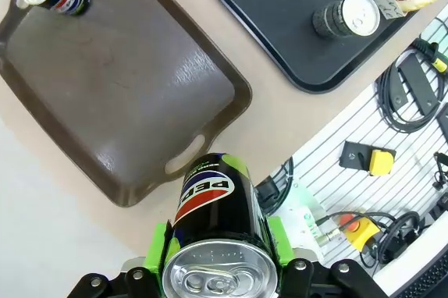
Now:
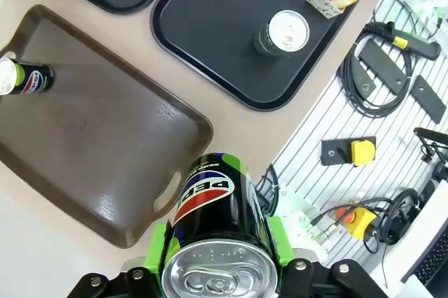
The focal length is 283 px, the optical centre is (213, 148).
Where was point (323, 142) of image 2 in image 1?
[346, 143]
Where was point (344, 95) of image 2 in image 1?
[376, 101]
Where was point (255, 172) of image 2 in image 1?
[281, 153]
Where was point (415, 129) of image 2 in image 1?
[436, 154]
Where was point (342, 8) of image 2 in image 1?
[405, 12]
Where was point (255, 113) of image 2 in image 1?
[297, 92]
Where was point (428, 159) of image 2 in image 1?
[439, 186]
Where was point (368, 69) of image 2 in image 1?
[403, 82]
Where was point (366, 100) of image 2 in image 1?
[396, 111]
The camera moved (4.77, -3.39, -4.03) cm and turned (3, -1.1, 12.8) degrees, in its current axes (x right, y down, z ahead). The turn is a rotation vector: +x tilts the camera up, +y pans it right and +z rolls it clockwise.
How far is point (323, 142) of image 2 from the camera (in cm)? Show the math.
Same point in image 1: (346, 143)
Lens distortion: too large to triangulate
Depth by eye ≈ 62.8 cm
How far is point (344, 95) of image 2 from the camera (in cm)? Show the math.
Same point in image 1: (376, 101)
Lens distortion: too large to triangulate
Depth by eye ≈ 60.7 cm
